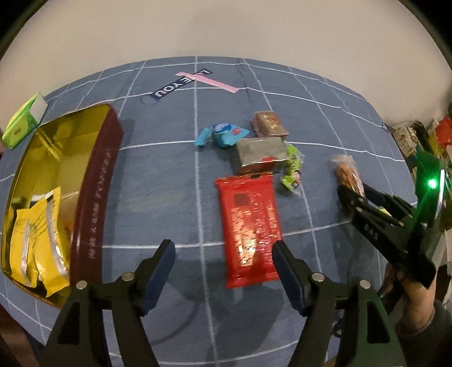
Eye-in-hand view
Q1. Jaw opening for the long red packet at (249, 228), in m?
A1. 0.055 m

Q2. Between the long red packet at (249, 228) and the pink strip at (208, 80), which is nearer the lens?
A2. the long red packet

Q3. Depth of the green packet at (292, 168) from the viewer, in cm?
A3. 18.7 cm

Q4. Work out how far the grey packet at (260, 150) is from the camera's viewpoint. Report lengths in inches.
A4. 7.0 in

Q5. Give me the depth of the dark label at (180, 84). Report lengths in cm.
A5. 25.9 cm

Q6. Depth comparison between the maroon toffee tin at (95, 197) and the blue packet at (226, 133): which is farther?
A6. the blue packet

